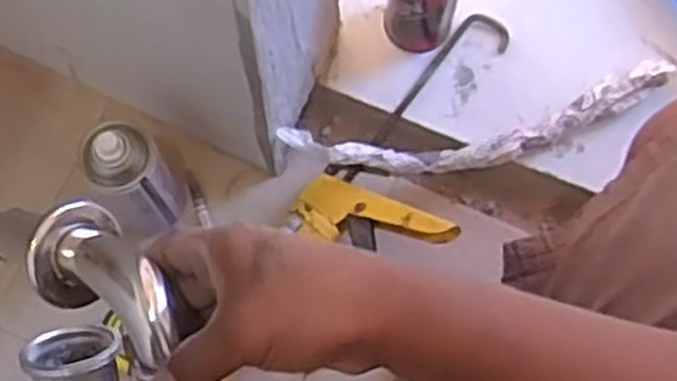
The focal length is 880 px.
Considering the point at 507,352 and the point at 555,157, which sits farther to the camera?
the point at 555,157

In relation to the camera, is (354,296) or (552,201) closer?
(354,296)

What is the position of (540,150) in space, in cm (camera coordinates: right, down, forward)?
(19.4, -3.8, 85.8)

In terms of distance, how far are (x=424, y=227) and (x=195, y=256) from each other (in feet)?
1.259

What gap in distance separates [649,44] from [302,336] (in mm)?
652

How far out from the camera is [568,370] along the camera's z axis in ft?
1.210

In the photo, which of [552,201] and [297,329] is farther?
[552,201]

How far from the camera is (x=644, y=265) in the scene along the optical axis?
1.595 feet

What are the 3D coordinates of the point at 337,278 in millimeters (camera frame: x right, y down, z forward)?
(0, 39, 387)

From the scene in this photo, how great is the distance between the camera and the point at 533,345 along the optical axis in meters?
0.373

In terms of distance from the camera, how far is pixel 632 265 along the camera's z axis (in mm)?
489

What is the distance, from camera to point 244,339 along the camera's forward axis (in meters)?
0.390

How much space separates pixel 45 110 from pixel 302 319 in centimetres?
60.0

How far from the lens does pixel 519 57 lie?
34.82 inches

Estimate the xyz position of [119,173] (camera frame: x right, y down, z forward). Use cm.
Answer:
(-17.9, -1.4, 71.1)

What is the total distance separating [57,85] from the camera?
0.899m

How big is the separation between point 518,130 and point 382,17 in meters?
0.179

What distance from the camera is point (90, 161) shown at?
0.715 m

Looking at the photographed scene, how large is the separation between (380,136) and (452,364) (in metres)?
0.519

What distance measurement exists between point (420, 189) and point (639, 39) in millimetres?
267

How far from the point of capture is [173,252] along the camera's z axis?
1.477 ft
